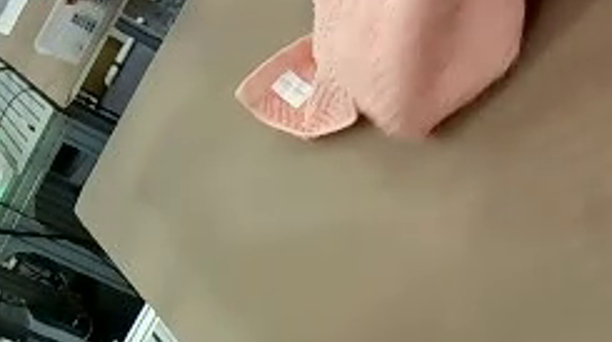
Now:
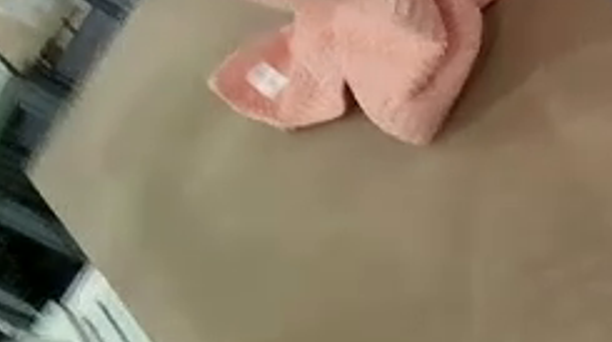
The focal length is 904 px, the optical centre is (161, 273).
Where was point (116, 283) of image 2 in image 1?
[160, 308]
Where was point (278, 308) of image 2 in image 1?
[321, 323]
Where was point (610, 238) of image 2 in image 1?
out of view
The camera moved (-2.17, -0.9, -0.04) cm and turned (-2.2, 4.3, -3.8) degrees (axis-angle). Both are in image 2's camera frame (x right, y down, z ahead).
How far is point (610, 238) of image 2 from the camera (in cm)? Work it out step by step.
In image 1: out of view, so can't triangulate
Depth by eye ~ 48.6 cm
